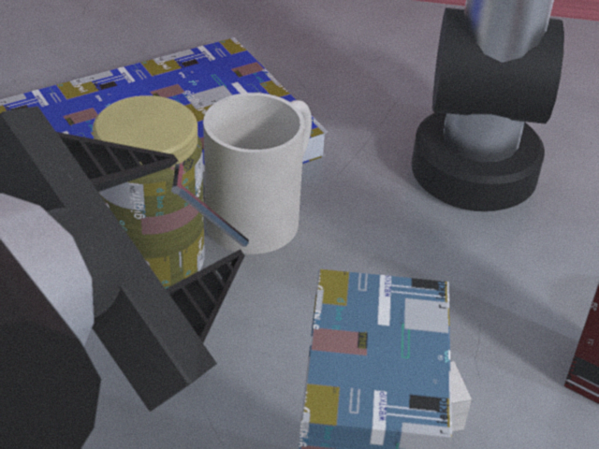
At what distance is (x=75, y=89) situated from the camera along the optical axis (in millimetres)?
844

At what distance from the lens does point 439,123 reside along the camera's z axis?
0.815 meters

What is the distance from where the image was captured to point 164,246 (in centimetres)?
67.6

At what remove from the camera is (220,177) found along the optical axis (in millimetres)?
706

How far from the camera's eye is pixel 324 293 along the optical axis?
0.481 metres

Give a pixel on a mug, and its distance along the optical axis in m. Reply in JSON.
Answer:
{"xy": [255, 176], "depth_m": 0.695}

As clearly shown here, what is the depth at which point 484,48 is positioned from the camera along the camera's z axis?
718 millimetres

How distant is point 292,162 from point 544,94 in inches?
7.29

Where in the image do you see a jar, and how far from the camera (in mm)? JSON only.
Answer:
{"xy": [151, 195], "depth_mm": 645}

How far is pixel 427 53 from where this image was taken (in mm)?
957

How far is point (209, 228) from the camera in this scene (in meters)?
0.752

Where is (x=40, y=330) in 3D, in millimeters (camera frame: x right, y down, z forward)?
(-79, 33, 315)

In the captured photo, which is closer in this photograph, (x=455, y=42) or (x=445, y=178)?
(x=455, y=42)

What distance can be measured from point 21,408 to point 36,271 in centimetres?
6.3

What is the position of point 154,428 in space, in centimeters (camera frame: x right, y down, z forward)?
(-8.8, 12.4, 62.4)

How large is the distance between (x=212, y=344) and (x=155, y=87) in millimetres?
268

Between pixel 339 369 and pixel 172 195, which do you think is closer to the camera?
pixel 339 369

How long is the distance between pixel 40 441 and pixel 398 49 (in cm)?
68.3

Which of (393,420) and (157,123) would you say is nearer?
(393,420)
